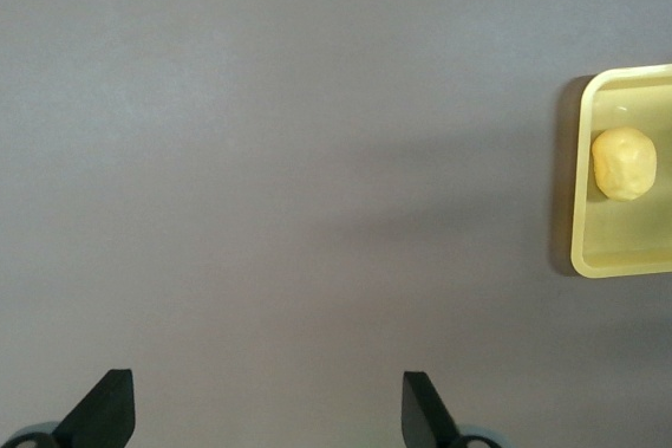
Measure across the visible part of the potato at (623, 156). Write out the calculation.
True size ≈ 8.8 cm
Endpoints: (623, 128), (623, 200)
Size in the image = 200 - 128 = 72 px
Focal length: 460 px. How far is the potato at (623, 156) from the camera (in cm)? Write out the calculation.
Distance from the camera = focal length * true size / size in the image = 460 * 8.8 / 72 = 56.2 cm
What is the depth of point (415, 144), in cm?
57.5
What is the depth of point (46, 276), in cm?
60.4
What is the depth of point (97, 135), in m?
0.566
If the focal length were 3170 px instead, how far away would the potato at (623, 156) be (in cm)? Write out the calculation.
Distance from the camera = focal length * true size / size in the image = 3170 * 8.8 / 72 = 387.4 cm
